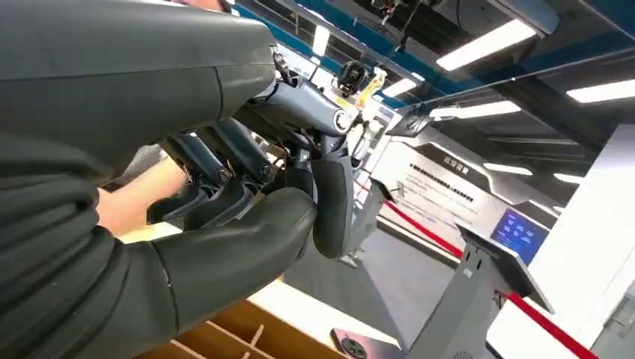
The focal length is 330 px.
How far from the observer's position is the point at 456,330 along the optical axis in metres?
1.344

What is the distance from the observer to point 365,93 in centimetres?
203.5

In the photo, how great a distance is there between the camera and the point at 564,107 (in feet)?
10.731

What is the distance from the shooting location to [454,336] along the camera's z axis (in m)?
1.347
